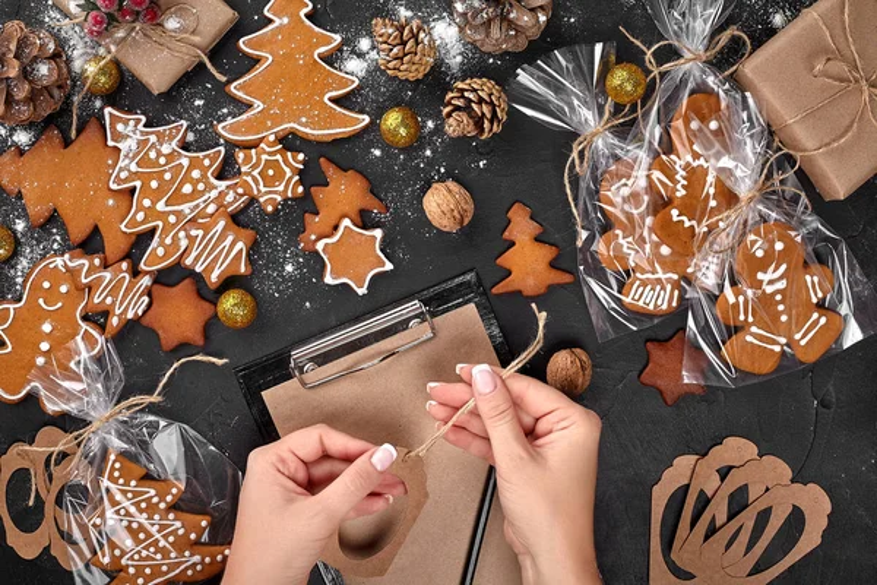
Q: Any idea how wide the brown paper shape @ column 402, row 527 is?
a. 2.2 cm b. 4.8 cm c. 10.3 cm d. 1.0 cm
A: b
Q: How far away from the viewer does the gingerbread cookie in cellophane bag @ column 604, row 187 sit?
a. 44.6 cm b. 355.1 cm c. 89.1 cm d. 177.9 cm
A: c
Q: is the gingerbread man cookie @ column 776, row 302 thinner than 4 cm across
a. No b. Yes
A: a
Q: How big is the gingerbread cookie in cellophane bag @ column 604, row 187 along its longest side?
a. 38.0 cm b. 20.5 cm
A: b
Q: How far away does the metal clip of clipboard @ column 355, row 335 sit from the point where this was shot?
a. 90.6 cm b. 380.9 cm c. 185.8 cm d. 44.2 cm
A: a
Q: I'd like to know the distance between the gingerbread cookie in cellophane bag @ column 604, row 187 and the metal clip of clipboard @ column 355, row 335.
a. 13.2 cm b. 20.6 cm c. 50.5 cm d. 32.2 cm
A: b
